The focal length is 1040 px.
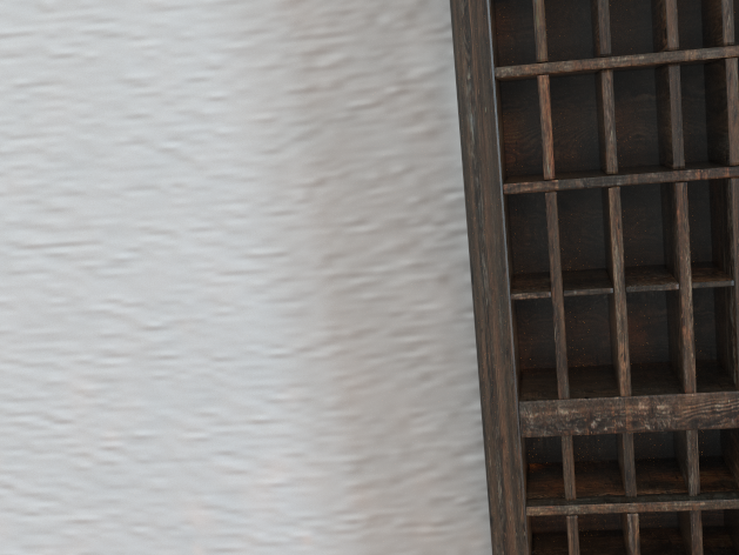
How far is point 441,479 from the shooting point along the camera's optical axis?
472 mm

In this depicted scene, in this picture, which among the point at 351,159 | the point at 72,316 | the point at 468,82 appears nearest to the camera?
the point at 468,82

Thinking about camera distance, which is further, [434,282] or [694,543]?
[434,282]

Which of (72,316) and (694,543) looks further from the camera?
(72,316)

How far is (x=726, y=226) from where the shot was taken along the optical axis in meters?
0.39

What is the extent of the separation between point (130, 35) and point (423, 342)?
0.19m

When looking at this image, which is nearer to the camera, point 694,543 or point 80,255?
point 694,543

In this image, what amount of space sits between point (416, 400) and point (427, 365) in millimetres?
17

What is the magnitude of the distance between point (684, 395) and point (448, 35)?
18 centimetres

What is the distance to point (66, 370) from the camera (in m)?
0.50

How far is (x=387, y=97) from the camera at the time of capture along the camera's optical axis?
459 millimetres

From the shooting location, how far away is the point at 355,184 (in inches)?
18.3

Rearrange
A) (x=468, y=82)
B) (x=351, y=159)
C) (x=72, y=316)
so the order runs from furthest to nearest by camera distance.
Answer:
(x=72, y=316)
(x=351, y=159)
(x=468, y=82)

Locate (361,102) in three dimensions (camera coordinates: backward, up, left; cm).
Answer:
(-46, 8, 0)

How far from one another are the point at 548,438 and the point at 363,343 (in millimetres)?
92

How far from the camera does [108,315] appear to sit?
491 millimetres

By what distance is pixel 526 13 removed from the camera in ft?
1.39

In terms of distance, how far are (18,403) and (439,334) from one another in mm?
204

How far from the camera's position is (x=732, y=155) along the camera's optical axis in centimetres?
37

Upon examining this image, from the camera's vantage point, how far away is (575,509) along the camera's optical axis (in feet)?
1.31

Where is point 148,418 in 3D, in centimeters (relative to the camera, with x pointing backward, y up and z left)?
(-49, -7, 10)

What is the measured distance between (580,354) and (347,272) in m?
0.11

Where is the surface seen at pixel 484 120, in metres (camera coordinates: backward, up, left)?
(-0.38, 0.06, -0.04)
